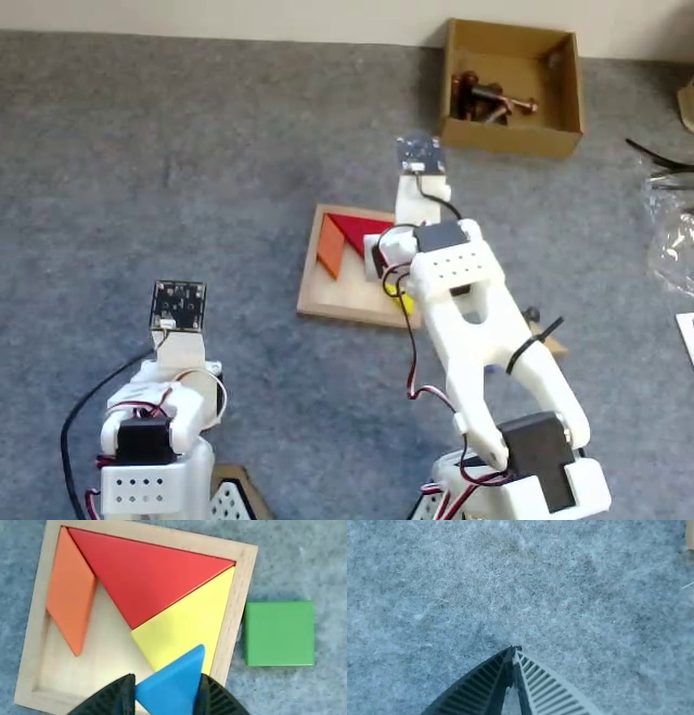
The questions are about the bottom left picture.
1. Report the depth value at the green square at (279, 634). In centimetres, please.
about 15.3 cm
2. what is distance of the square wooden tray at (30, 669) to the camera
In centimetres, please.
about 17.1 cm
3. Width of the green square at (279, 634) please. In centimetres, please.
about 3.7 cm
